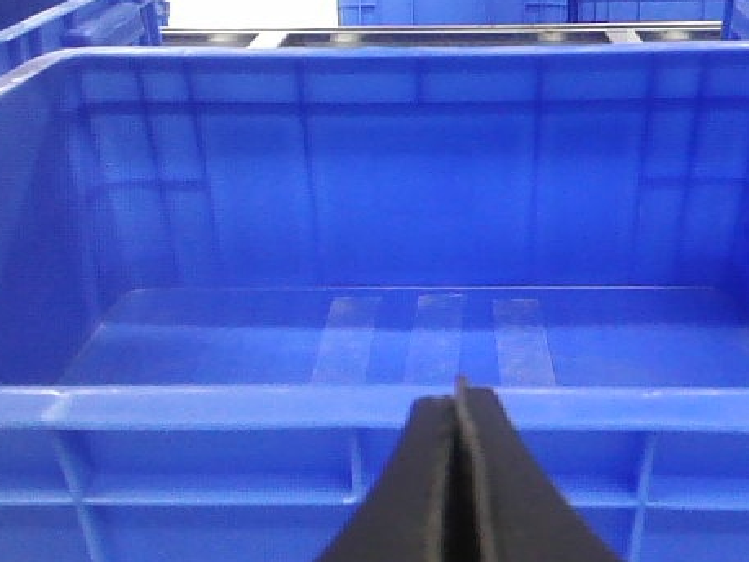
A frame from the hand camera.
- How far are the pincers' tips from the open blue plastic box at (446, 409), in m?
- Something like 0.014 meters.
